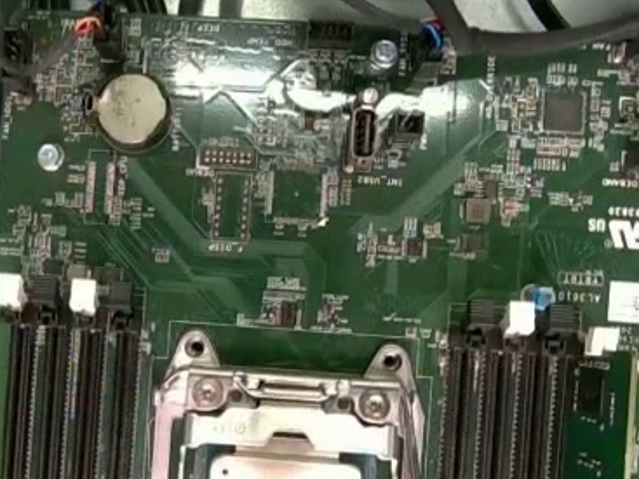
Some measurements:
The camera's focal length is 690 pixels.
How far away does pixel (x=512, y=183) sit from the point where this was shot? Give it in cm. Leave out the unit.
20.7

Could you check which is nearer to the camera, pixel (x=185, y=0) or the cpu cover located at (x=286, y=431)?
cpu cover located at (x=286, y=431)

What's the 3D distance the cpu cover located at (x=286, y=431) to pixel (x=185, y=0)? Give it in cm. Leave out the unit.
13.4

